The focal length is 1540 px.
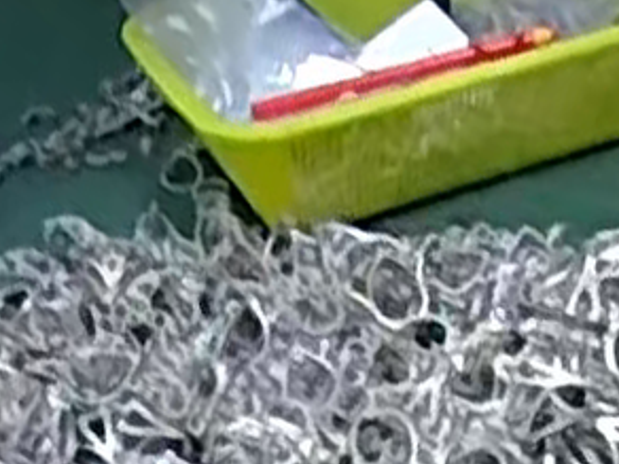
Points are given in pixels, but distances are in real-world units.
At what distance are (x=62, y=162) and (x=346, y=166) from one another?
0.206 m

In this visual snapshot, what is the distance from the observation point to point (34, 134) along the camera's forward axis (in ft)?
2.965

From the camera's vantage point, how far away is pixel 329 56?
0.821m

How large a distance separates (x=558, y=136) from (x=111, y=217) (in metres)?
0.234

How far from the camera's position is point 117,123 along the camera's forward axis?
2.974 ft

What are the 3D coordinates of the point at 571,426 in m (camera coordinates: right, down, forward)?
(0.091, 0.068, 0.533)

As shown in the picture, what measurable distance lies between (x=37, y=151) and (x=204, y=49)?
12.8cm

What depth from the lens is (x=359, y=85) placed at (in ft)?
2.638

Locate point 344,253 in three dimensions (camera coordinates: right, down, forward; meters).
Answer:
(0.014, 0.009, 0.622)

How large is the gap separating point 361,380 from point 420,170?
230 millimetres

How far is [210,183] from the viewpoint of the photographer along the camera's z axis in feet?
2.635

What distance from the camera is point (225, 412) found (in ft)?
1.829

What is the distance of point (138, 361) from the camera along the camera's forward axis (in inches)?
24.21

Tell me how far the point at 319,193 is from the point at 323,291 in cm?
16.7

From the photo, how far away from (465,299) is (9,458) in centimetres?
18.5

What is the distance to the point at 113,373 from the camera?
2.005ft

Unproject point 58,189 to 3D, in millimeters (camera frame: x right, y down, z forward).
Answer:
(-134, -23, 840)

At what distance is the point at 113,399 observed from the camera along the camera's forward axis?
1.963 ft
